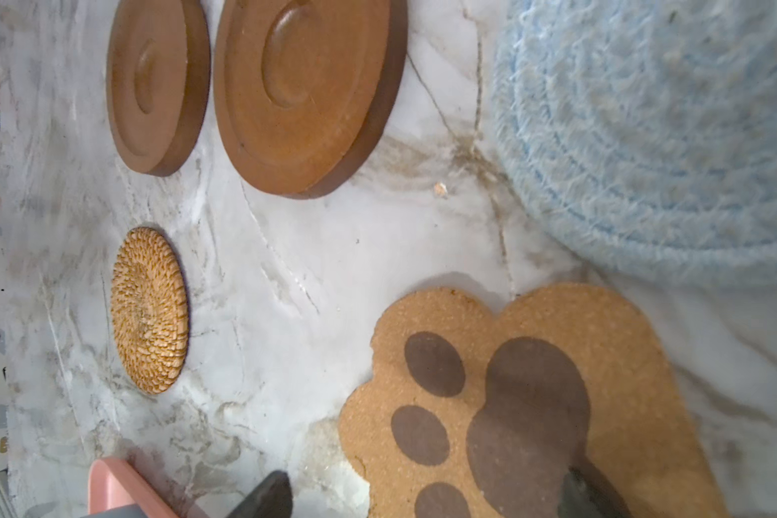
Prompt: From the wrist cam's point of view, where is the paw-shaped coaster at (549, 414) relative to the gripper's aim, horizontally and vertically? Report lengths in centimetres.
Response: 3.6 right / 1.5 up

Prompt: How far ahead, along the approach direction, is the paw-shaped coaster at (549, 414) from the gripper fingers? Report lengths in centimetres. Leave out the unit.
Response: 1.2

